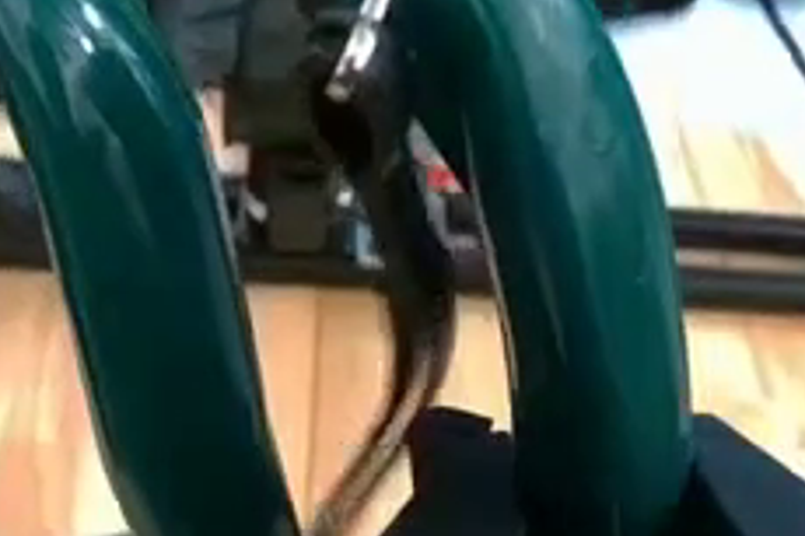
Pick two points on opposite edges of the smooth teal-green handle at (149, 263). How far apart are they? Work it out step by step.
True span ≈ 1.2 cm
Edge pixels: (65, 293), (230, 235)
Span in the image = √((230 - 65)² + (293 - 235)²) = 175 px
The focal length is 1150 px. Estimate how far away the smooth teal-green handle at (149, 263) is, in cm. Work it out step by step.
Depth = focal length · true span / span in the image = 1150 · 1.2 / 175 = 7.9 cm
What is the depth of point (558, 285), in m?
0.083
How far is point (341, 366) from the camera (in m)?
0.588
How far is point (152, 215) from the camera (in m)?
0.078
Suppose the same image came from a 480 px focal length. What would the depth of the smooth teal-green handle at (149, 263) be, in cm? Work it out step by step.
Depth = focal length · true span / span in the image = 480 · 1.2 / 175 = 3.3 cm
